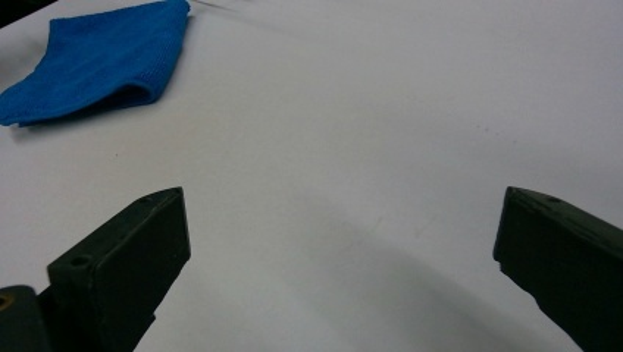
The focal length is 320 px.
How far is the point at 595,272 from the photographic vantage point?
0.206 feet

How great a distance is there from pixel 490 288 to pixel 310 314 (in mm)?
75

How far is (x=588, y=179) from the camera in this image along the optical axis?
14.8 centimetres

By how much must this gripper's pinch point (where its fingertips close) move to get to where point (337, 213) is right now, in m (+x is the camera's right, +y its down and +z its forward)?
(0.005, 0.011, 0.052)

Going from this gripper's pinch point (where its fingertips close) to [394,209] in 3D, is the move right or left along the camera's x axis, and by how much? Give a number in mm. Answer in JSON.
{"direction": "right", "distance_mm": 33}

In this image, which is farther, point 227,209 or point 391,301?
point 227,209

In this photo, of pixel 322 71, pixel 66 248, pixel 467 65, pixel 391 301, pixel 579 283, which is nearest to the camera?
pixel 579 283

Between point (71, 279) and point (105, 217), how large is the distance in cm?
16.4

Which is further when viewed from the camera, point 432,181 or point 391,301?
point 432,181

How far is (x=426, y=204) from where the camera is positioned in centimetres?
15.7

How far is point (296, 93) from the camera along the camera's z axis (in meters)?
0.23

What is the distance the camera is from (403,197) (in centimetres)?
16.2

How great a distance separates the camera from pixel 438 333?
123mm

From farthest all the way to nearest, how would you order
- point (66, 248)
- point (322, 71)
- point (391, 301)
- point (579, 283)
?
point (322, 71), point (66, 248), point (391, 301), point (579, 283)

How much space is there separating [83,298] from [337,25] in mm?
273

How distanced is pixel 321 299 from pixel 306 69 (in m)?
0.17

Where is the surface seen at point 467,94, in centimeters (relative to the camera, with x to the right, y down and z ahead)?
(9.7, -5.1, 19.5)

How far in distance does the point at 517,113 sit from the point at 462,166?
50 millimetres

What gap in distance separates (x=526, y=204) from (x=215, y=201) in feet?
0.50

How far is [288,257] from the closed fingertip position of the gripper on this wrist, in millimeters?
57

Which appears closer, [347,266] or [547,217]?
[547,217]

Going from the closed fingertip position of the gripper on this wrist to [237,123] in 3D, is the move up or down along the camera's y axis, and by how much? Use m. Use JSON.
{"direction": "up", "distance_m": 0.045}

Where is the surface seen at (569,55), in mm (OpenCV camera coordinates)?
(161, -76, 197)

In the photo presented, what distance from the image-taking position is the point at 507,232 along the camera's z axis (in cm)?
8.5

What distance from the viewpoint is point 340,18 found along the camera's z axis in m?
0.28

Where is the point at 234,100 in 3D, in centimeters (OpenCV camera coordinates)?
(-5.7, -5.8, 24.1)

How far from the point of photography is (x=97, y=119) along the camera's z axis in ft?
0.87
